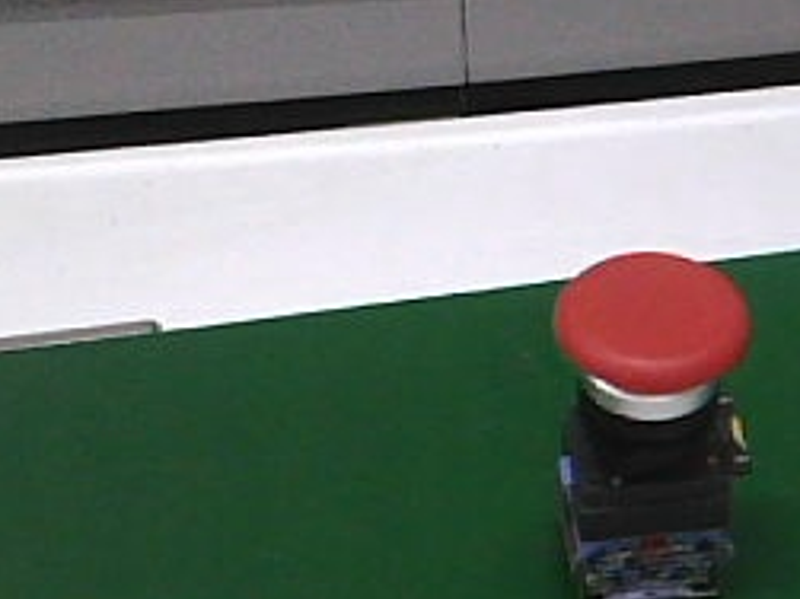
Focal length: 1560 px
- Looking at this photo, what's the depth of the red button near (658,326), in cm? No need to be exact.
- 29 centimetres
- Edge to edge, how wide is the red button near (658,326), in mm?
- 36 millimetres
